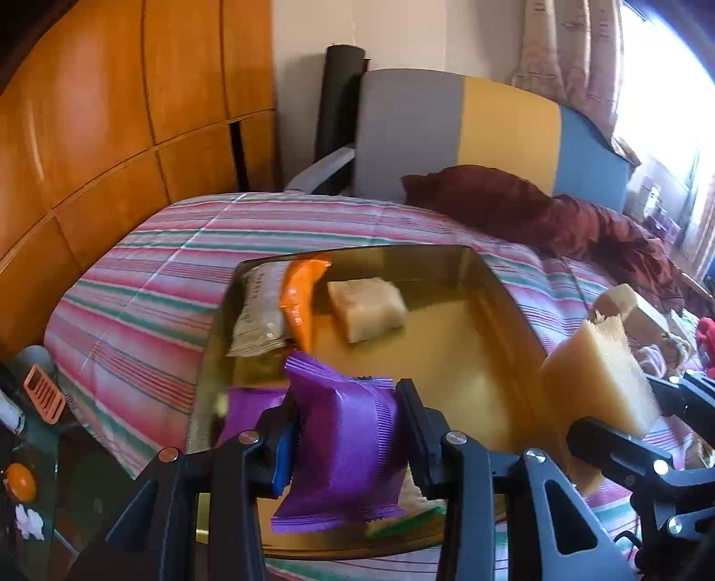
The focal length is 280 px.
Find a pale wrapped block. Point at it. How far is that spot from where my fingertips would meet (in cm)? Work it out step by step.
Where the fingertips would meet: at (350, 384), depth: about 13.1 cm
Pale wrapped block: at (366, 307), depth: about 25.3 cm
Ahead = object depth - fingertip depth = 25.3 - 13.1 = 12.2 cm
Right of the fingertips: about 1.5 cm
Down from the fingertips: about -3.9 cm
Total distance = sqrt(ahead^2 + right^2 + down^2) = sqrt(12.2^2 + 1.5^2 + (-3.9)^2) = 12.9 cm
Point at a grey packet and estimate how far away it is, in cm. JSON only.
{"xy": [261, 313], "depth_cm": 22.6}
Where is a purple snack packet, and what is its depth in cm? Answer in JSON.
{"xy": [342, 452], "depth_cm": 7.8}
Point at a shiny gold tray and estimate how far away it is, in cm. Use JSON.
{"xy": [492, 285], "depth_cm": 26.6}
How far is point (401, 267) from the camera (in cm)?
31.5
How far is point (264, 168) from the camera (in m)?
1.137
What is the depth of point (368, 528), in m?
0.147
